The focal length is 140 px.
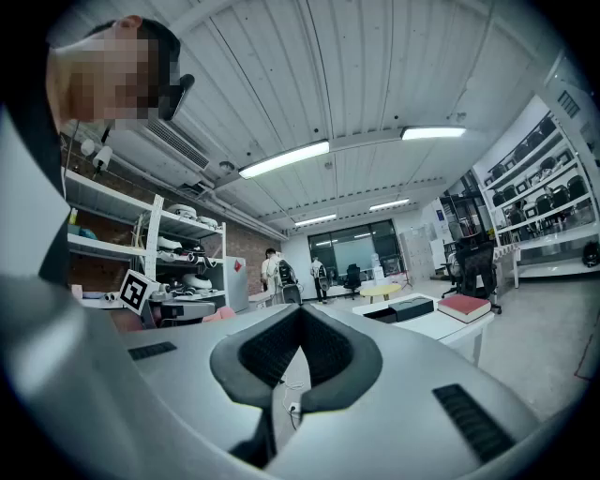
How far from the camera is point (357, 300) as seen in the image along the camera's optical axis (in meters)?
3.96

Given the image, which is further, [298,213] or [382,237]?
[382,237]

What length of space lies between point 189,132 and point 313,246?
471.4 cm

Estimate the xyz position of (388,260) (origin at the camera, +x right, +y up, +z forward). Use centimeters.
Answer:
(315.9, -89.8, 461.2)

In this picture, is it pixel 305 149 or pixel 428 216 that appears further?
pixel 428 216

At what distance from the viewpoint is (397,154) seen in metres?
2.21

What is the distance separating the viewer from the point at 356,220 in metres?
5.09

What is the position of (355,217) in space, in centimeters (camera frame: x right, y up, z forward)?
(205.5, 70.0, 512.3)

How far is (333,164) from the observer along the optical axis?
96.56 inches

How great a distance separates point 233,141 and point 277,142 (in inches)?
23.91

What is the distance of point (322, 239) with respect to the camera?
5220mm

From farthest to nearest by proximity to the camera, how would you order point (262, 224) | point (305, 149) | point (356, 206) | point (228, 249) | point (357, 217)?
point (357, 217), point (356, 206), point (262, 224), point (228, 249), point (305, 149)

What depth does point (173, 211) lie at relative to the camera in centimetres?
137.1

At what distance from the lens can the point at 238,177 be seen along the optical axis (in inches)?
83.24

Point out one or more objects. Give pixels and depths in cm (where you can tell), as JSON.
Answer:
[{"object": "white table", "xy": [441, 326]}, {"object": "dark flat box", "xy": [411, 307], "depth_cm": 64.3}, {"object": "red book", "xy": [465, 307]}]

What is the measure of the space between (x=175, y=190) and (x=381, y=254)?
19.346 ft

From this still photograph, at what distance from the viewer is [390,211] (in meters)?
4.79

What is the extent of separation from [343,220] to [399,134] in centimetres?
376.2
